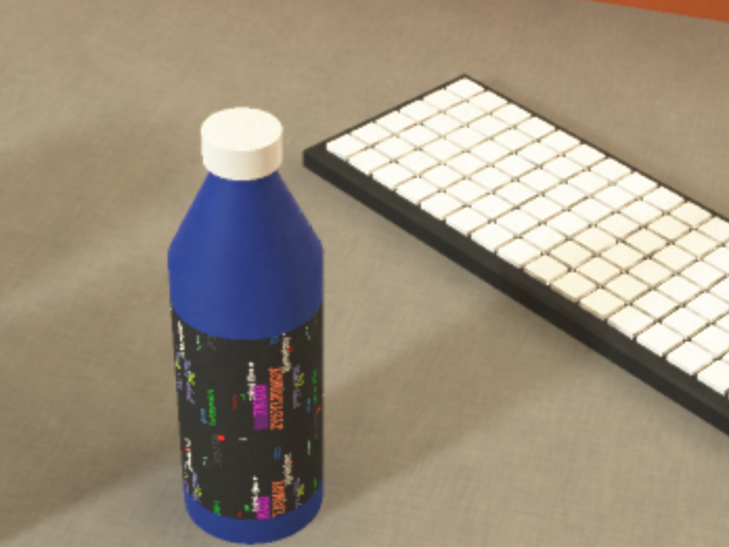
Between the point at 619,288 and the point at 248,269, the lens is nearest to the point at 248,269.
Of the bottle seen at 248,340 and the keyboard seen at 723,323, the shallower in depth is the bottle.
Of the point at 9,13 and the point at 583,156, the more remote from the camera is the point at 9,13.
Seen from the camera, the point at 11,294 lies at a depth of 87.7 cm.
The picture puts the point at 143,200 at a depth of 94.6 cm.
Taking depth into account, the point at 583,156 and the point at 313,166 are 15.2 cm apart.
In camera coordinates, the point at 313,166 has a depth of 96.5 cm.
